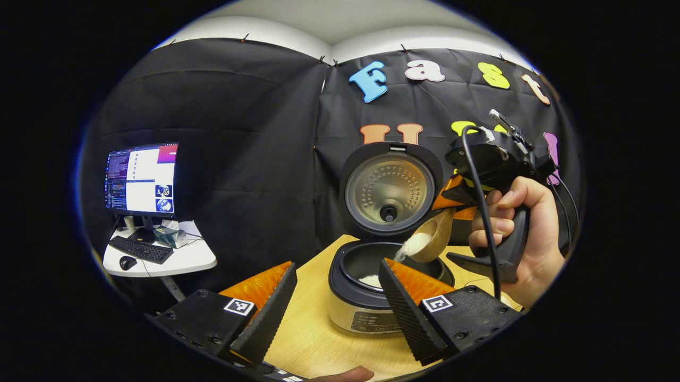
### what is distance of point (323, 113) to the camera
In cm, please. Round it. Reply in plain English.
The camera sees point (323, 113) at a depth of 95 cm.

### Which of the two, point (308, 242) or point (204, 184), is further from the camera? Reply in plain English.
For point (308, 242) versus point (204, 184), the deeper object is point (308, 242).

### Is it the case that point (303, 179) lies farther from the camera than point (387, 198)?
Yep

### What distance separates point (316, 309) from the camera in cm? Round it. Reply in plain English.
The distance between the lens and point (316, 309) is 29 cm.

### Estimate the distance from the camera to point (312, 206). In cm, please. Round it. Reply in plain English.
By my estimate, point (312, 206) is 101 cm from the camera.

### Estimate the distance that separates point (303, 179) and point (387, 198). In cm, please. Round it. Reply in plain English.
The vector from point (303, 179) to point (387, 198) has a length of 68 cm.

